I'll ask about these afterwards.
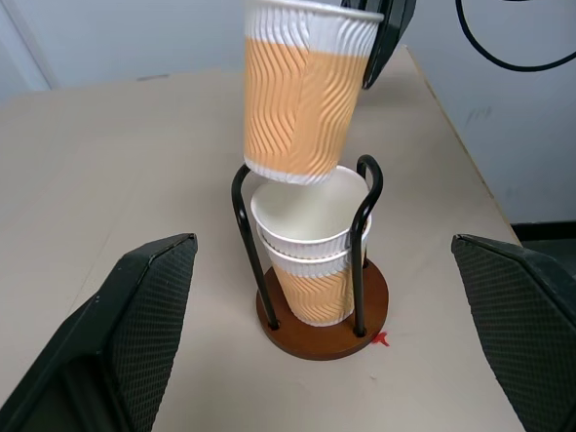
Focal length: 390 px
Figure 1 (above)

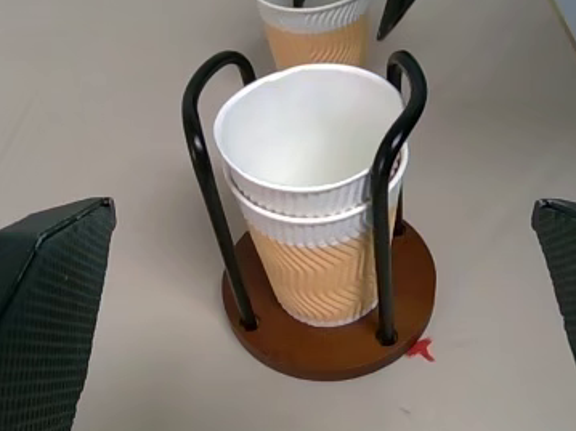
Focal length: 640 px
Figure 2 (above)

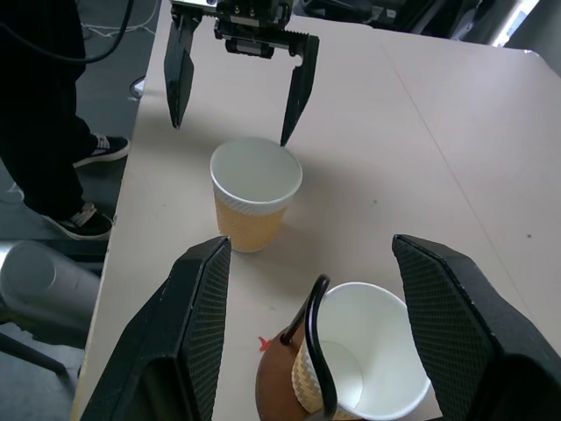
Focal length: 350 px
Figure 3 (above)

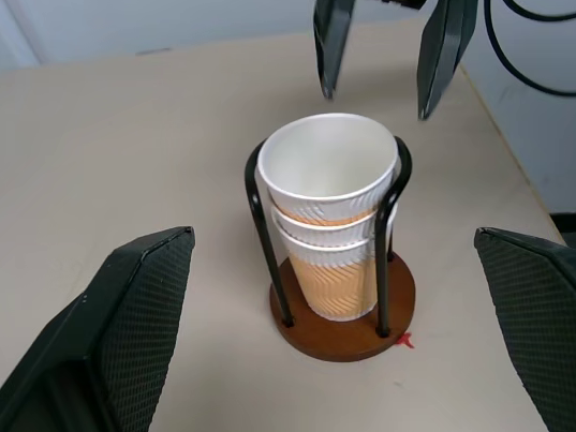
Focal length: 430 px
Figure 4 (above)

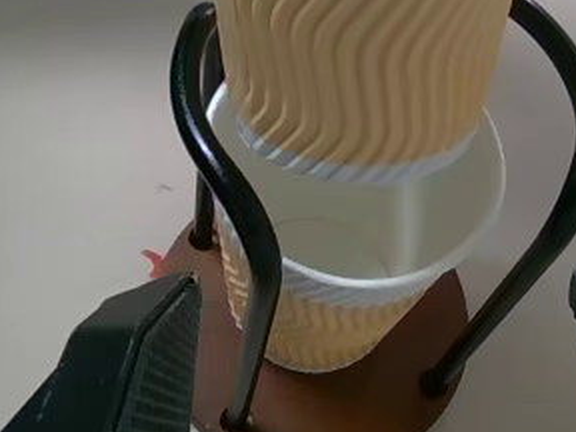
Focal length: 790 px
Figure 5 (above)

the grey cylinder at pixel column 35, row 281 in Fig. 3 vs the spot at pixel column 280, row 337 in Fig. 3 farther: grey cylinder at pixel column 35, row 281 in Fig. 3
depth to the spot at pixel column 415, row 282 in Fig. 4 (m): 0.30
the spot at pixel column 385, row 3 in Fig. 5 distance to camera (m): 0.12
